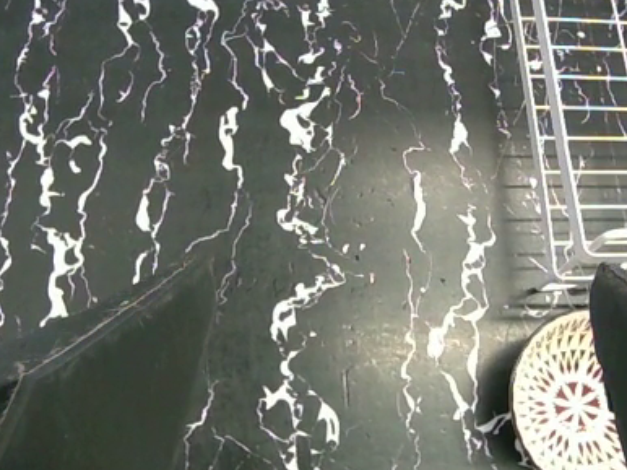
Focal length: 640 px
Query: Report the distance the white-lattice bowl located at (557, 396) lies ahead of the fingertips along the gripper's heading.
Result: 8.7 centimeters
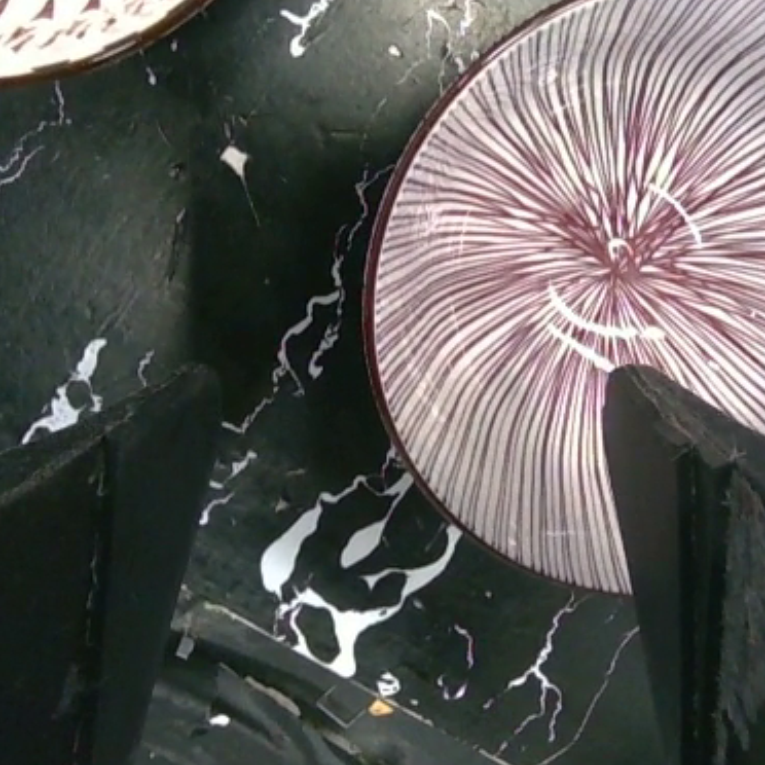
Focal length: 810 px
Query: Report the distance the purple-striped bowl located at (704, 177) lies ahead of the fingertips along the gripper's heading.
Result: 4.7 centimeters
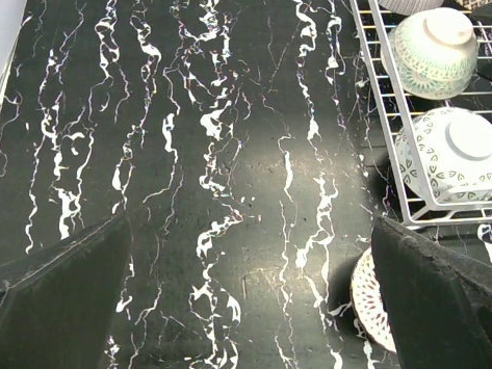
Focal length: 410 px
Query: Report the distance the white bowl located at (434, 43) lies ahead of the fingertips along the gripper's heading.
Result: 32.0 centimeters
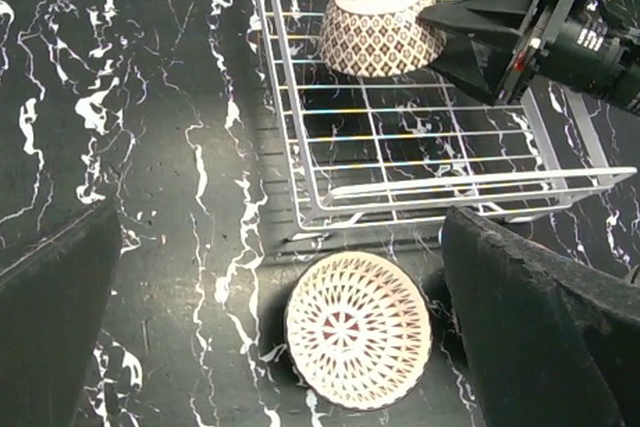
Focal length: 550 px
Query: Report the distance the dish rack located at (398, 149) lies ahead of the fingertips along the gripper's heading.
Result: 26.3 centimeters
